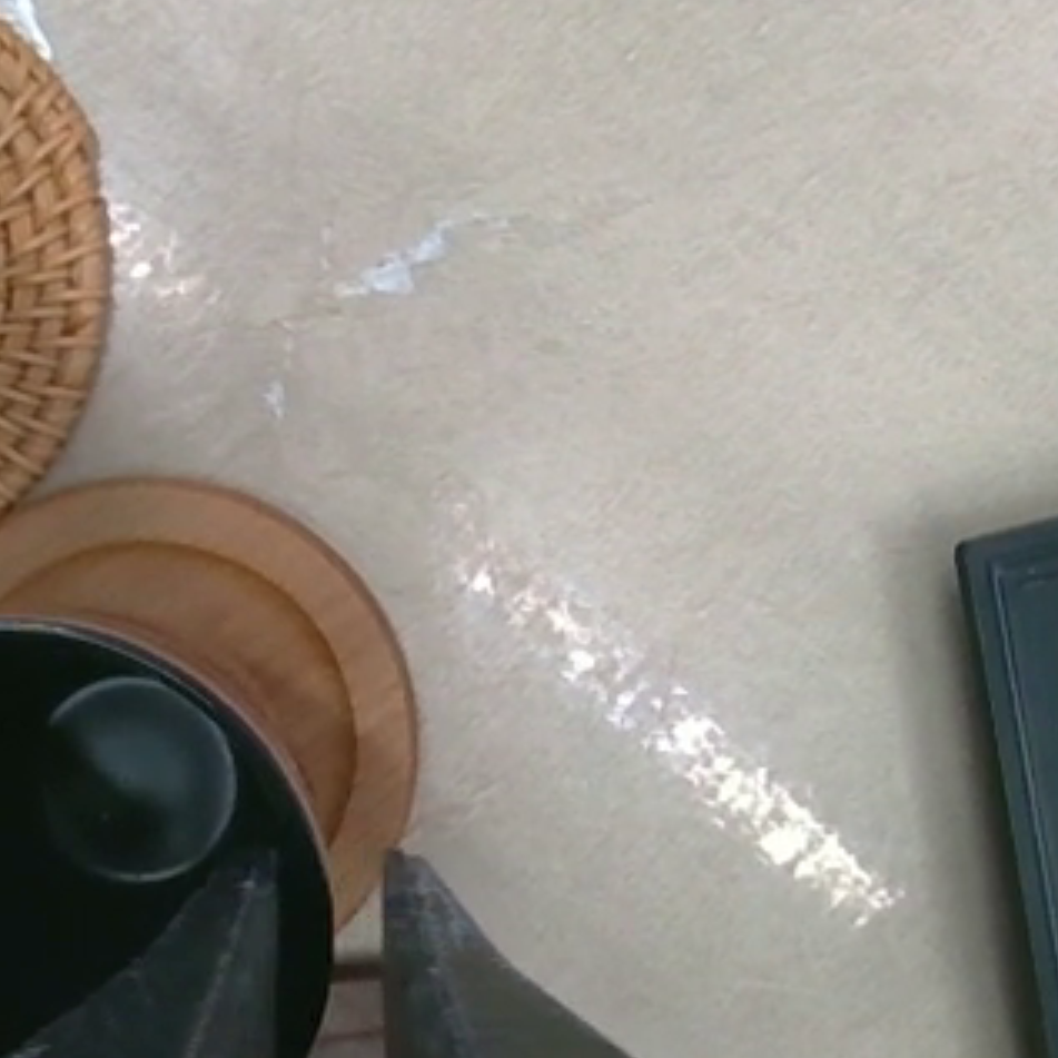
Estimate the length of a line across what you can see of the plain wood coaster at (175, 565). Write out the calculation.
Real size ≈ 7.9 cm
Opposite edges: (20, 511), (412, 789)
Size in the image = √((412 − 20)² + (789 − 511)²) = 481 px
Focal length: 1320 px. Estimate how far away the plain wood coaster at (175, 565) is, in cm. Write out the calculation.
Depth = focal length × real size ÷ size in the image = 1320 × 7.9 ÷ 481 = 21.7 cm
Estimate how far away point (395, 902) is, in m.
0.125
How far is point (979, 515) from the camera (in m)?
0.219
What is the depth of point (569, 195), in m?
0.213
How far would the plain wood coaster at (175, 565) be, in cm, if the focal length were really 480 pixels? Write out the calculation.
Depth = focal length × real size ÷ size in the image = 480 × 7.9 ÷ 481 = 7.9 cm
